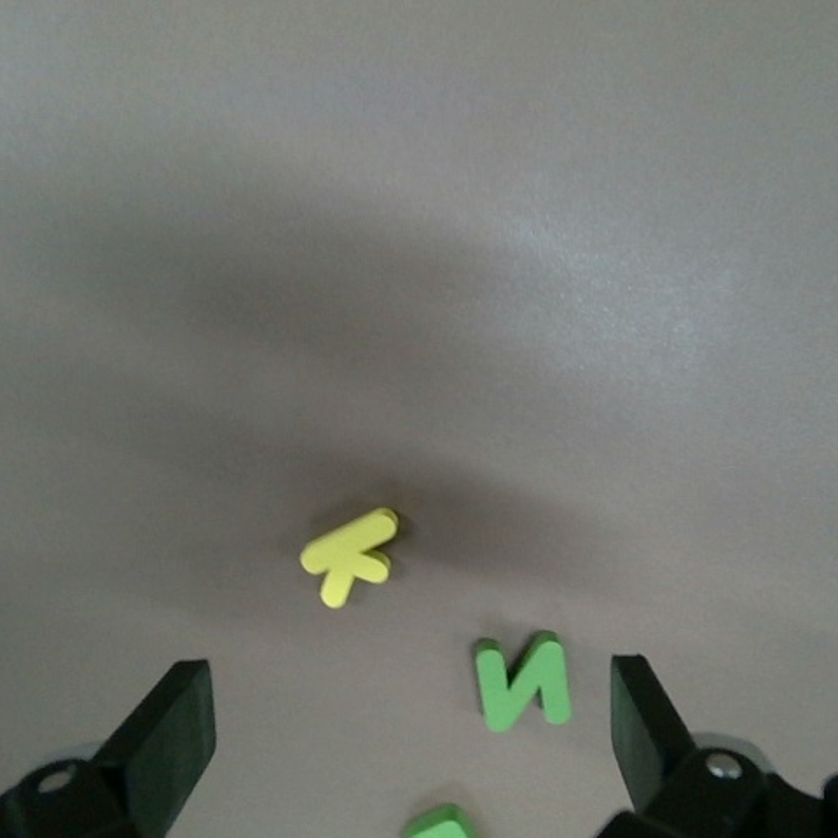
Before approaching the green letter at [542, 671], how far must I move horizontally and vertically to be lined up? [cm] Leave out the unit. Use signs: + is right and down. [4.0, 3.1]
What's the remaining forward stroke to the green letter at [542, 671]? [cm] Leave out the unit. 5.8
